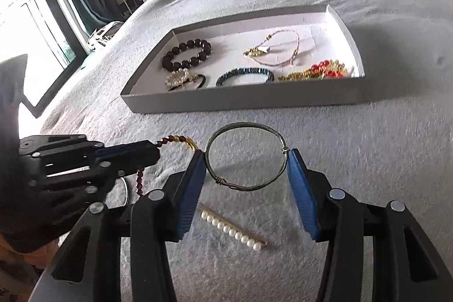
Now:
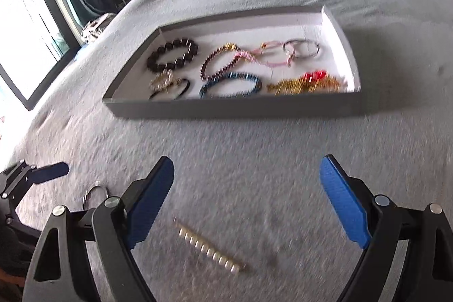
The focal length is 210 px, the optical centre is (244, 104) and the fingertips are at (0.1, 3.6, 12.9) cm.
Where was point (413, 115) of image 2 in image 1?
[415, 100]
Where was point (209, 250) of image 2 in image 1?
[231, 230]
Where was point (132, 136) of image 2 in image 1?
[150, 129]
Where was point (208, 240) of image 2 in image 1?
[230, 220]
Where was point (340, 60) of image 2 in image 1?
[344, 52]
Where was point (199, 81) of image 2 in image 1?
[214, 76]
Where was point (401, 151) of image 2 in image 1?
[406, 131]
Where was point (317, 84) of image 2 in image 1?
[325, 73]
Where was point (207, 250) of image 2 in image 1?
[229, 231]
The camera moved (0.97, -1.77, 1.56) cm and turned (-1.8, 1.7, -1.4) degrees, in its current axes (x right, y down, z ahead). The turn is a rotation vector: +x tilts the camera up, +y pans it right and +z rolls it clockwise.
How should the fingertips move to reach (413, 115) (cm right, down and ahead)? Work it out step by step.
Same point in image 1: (415, 100)
Lens distortion: too large to triangulate
Depth ≈ 16.9 cm
Right of the camera ≈ 17.8 cm
Down from the camera ≈ 1.2 cm
From the fingertips = (right, down, depth) - fingertips = (17.8, 1.2, 16.9) - (0.1, 3.6, 12.9) = (17.7, -2.4, 4.0) cm
Between the fingers? no
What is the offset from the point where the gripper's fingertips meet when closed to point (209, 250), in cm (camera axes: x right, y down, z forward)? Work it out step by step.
Same point in image 1: (231, 230)
Lens distortion: too large to triangulate
Depth ≈ 12.9 cm
Right of the camera ≈ -2.7 cm
Down from the camera ≈ 11.0 cm
From the fingertips = (right, down, depth) - fingertips = (-2.7, 11.0, 12.9) - (0.1, 3.6, 12.9) = (-2.8, 7.4, 0.0) cm
Between the fingers? no
